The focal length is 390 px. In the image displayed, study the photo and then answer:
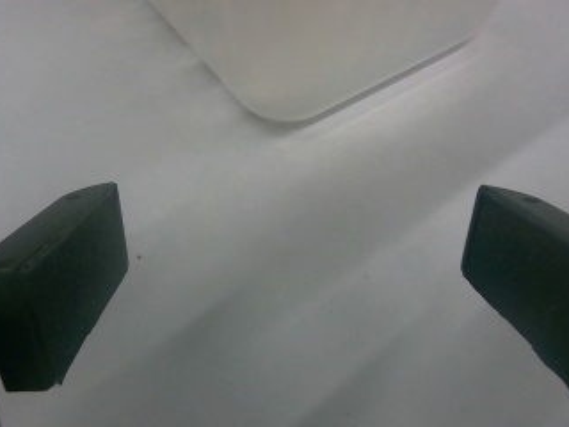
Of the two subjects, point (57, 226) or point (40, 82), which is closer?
point (57, 226)

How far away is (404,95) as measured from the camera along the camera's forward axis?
17.3cm

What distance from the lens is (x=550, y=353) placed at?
0.243 feet

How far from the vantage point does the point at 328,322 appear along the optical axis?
119mm

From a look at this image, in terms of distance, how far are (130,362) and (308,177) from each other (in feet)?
0.288

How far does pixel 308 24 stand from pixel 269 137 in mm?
52

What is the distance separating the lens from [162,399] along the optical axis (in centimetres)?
10.7

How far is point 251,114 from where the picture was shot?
166mm

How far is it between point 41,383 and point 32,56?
7.31 inches

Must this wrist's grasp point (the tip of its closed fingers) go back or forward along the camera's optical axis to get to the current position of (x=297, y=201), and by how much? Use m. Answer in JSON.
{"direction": "forward", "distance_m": 0.031}

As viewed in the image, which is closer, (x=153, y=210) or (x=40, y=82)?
(x=153, y=210)

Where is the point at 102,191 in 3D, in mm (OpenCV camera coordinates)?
(-43, -5, 89)

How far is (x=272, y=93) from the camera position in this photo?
14.1cm

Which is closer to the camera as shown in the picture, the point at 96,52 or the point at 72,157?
the point at 72,157

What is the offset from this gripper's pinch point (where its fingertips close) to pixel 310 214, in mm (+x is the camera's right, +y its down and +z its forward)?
(4, -2, 28)

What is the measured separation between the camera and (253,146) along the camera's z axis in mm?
157

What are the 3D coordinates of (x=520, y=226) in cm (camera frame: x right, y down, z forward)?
(4.8, 0.3, 8.0)

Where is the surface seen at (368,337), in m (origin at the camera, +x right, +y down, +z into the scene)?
(0.025, 0.037, 0.117)

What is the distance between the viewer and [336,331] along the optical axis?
11.8cm

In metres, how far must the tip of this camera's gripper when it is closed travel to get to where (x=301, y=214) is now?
0.028

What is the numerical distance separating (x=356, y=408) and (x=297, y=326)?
0.027 meters

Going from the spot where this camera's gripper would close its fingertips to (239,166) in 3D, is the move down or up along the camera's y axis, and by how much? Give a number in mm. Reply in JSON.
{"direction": "up", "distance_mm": 21}

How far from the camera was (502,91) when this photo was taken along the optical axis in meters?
0.174

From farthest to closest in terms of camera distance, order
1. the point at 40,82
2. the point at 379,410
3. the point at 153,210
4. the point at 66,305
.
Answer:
the point at 40,82, the point at 153,210, the point at 379,410, the point at 66,305

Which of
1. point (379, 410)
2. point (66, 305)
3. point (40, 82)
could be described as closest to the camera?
point (66, 305)

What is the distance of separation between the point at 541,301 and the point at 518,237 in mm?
13
